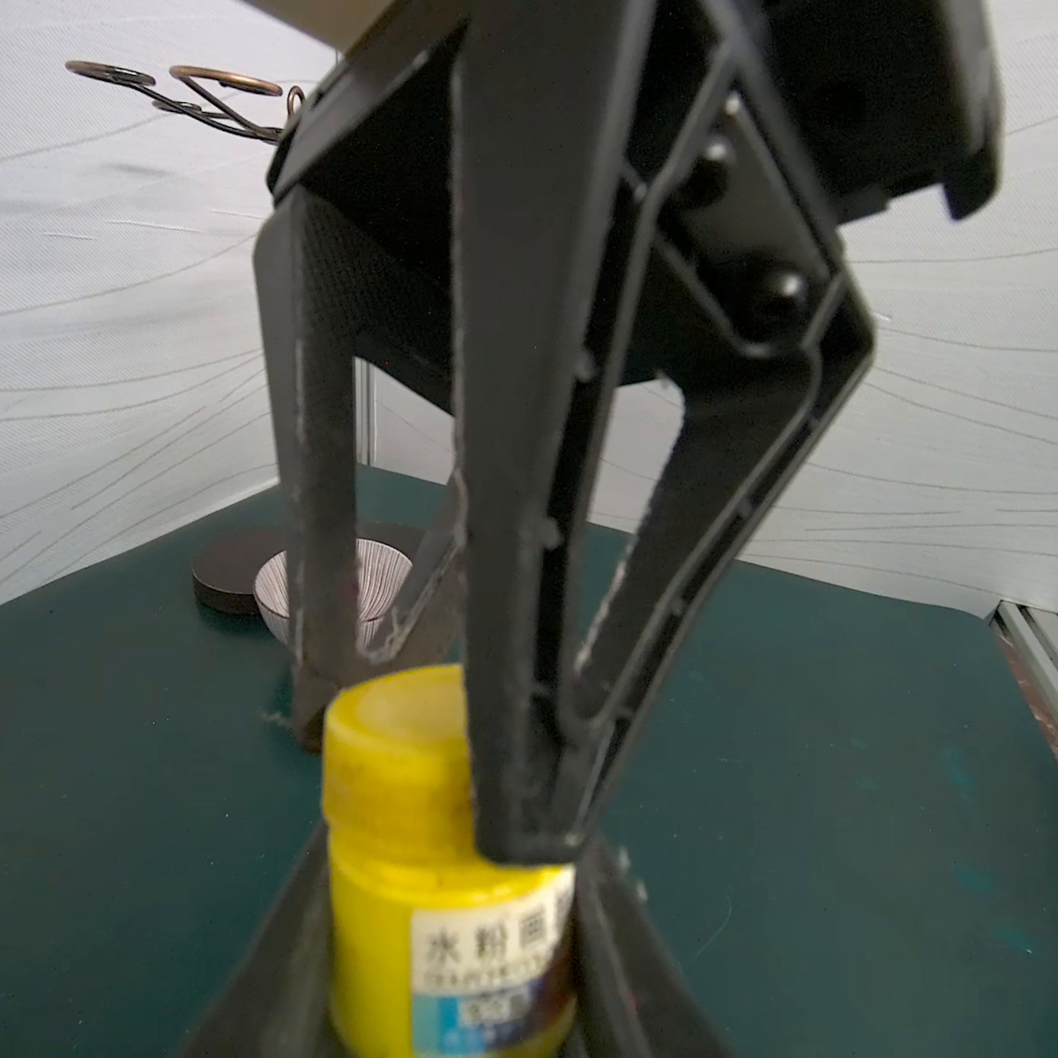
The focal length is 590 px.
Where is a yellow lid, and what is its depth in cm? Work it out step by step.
Location: (397, 751)
Edges: (388, 675), (401, 862)
Apparent size = √((401 − 388)² + (862 − 675)²) = 187 px
Real size ≈ 2.4 cm
Depth = focal length × real size ÷ apparent size = 590 × 2.4 ÷ 187 = 7.6 cm
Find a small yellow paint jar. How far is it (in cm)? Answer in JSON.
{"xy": [450, 964], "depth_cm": 6.6}
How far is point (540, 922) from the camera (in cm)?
6.9
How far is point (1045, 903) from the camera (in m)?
0.29
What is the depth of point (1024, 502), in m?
0.51
